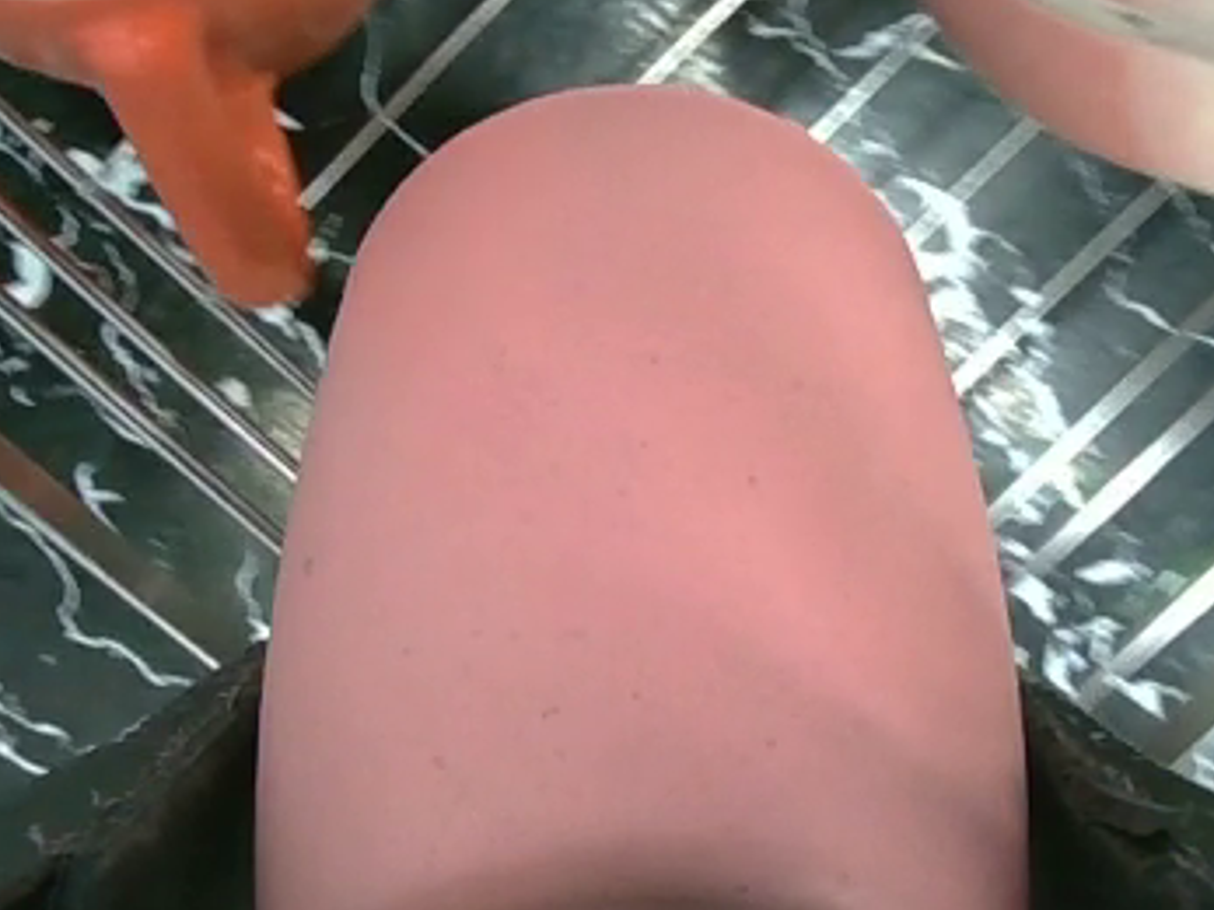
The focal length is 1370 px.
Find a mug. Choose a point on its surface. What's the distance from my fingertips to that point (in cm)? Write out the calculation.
Where the fingertips would meet: at (652, 680), depth ~ 14.9 cm
Mug: at (645, 866), depth ~ 8.6 cm
Forward = object depth - fingertip depth = 8.6 - 14.9 = -6.3 cm
Right of the fingertips ~ 0.0 cm
Down from the fingertips ~ 0.4 cm
Total distance = sqrt(forward**2 + right**2 + down**2) = sqrt((-6.3)**2 + 0.0**2 + 0.4**2) = 6.3 cm
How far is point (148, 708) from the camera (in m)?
0.313
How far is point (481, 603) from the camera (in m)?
0.097
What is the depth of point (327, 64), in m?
0.277
